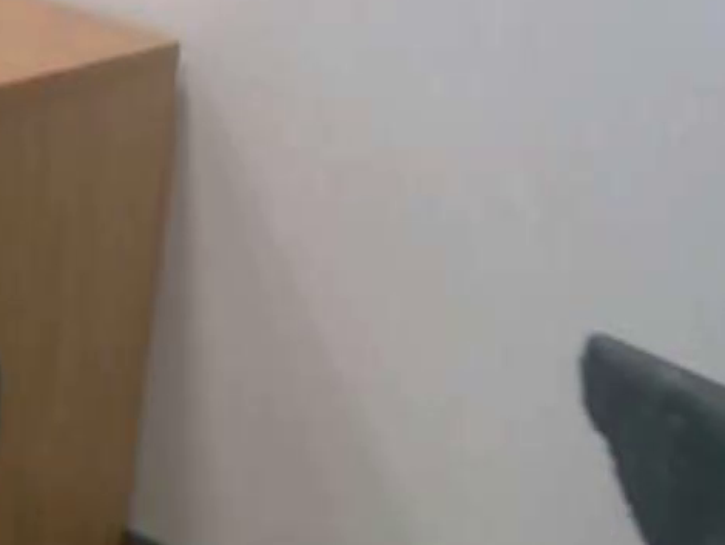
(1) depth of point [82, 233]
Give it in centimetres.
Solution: About 51.8 centimetres from the camera.
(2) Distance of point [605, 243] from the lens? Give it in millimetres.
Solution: The depth is 659 millimetres.
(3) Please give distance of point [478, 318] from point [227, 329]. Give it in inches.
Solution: 9.1 inches or so.
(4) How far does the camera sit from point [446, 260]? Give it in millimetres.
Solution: Somewhere near 677 millimetres.
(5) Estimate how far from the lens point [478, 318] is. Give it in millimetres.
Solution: It's 686 millimetres away.
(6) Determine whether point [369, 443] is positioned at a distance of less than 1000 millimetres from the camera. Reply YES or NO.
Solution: YES.
